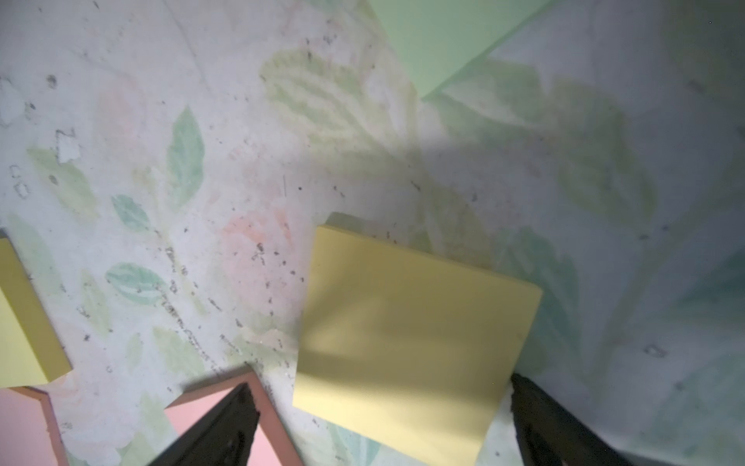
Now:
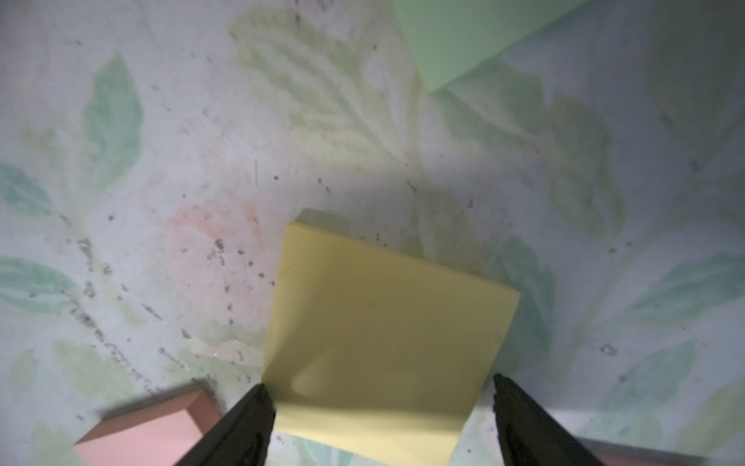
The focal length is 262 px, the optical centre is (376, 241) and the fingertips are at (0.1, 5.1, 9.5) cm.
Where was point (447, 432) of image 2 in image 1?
[471, 430]
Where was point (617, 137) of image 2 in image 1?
[633, 114]
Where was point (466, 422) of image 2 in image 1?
[491, 423]
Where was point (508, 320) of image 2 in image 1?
[530, 317]
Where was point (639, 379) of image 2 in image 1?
[702, 390]
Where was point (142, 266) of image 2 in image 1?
[207, 267]
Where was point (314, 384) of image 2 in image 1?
[339, 370]
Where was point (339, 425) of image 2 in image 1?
[366, 412]
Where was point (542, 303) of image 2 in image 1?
[564, 296]
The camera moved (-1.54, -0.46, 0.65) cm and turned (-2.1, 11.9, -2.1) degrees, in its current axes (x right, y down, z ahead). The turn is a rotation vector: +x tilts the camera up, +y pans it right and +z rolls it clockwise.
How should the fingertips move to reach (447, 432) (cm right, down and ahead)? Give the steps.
In image 1: (471, 430)
Lens distortion: small
With the camera's turn undone = (471, 430) rotated by (2.1, -11.9, 2.1) degrees = (405, 409)
Parallax in x = 405 - 447 = -42 px
Pixels from centre = 405 - 376 = 29 px
Depth = (focal length * move right - pixels from centre * move ahead) / parallax = (262 * (-1.54) - 29 * 0.65) / (-42) = (-403.48 - 18.85) / (-42) = -422.33 / (-42) = 10.1 cm
Right of the camera: about 2.7 cm
Down from the camera: about 6.9 cm
From the fingertips = (right, down, depth) - fingertips = (2.7, 6.9, 10.1) - (0.1, 5.1, 9.5) = (2.6, 1.8, 0.6) cm
Is that point where the fingertips would close? maybe
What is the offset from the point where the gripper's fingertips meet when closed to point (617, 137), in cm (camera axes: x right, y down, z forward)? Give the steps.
In image 1: (633, 114)
Lens distortion: small
With the camera's turn undone = (633, 114) rotated by (2.1, -11.9, 2.1) degrees = (550, 130)
Parallax in x = 550 - 617 = -67 px
Pixels from centre = 550 - 376 = 174 px
Depth = (focal length * move right - pixels from centre * move ahead) / parallax = (262 * (-1.54) - 174 * 0.65) / (-67) = (-403.48 - 113.1) / (-67) = -516.58 / (-67) = 7.7 cm
Right of the camera: about 7.1 cm
Down from the camera: about -2.9 cm
From the fingertips = (right, down, depth) - fingertips = (7.1, -2.9, 7.7) - (0.1, 5.1, 9.5) = (7.0, -8.0, -1.8) cm
Is that point where the fingertips would close? no
